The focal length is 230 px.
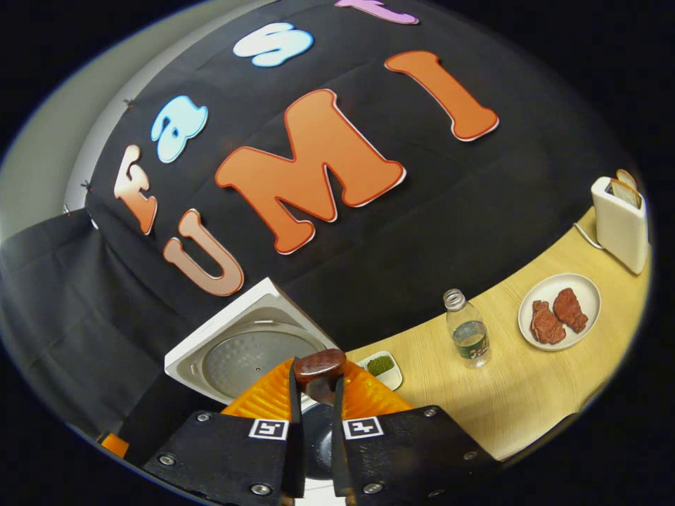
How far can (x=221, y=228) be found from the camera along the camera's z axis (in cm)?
55.4

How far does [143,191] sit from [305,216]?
23.76 inches

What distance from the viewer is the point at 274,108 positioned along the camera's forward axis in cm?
40.6

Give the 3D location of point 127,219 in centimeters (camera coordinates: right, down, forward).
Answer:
(-82.3, -16.2, 59.3)

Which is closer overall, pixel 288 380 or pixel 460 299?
pixel 288 380

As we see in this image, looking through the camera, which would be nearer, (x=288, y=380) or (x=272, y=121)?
(x=288, y=380)

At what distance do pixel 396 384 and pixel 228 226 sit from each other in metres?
0.61

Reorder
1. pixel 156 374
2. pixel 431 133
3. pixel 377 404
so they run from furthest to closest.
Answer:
pixel 156 374 > pixel 431 133 > pixel 377 404

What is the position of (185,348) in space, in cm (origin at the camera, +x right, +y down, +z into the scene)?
(-19.8, 14.6, 22.5)

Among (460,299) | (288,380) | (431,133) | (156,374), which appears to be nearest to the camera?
(288,380)

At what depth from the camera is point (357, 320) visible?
63.1cm

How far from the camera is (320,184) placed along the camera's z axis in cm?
47.8

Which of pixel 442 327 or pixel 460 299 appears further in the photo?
pixel 442 327

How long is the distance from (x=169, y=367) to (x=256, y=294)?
19.5 centimetres

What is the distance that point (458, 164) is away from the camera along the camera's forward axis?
417mm

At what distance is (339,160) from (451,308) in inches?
15.29

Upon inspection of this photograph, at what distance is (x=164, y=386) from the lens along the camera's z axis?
18.28 inches

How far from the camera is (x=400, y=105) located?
374 mm

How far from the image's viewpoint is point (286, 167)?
0.47 m

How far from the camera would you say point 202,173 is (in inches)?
19.28

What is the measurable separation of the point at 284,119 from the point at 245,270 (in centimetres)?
47.1

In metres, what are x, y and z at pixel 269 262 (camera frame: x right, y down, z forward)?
(-0.180, 0.029, 0.584)

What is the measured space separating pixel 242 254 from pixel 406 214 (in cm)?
44.3
